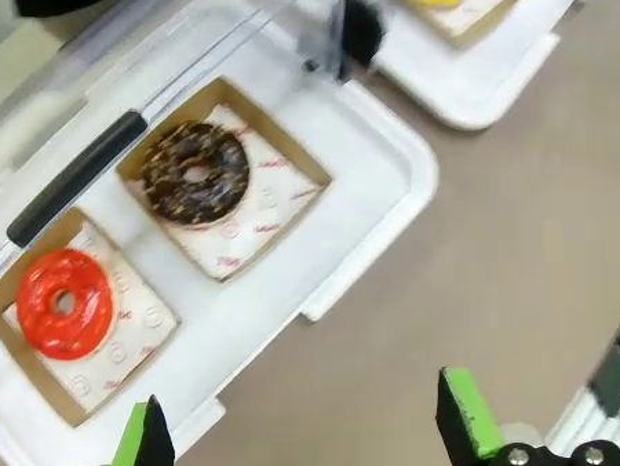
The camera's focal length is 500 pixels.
- Is the chocolate donut near <194, 146> too wide to fit between gripper fingers opened all the way to 1 inch?
[A] No
[B] Yes
- B
- Against the chocolate donut near <194, 146>, is the red donut near <64, 298> positioned right or left in this shot?
[A] right
[B] left
- B
- relative to the red donut near <64, 298>, is the chocolate donut near <194, 146> down or up in the photo
[A] up
[B] down
- A
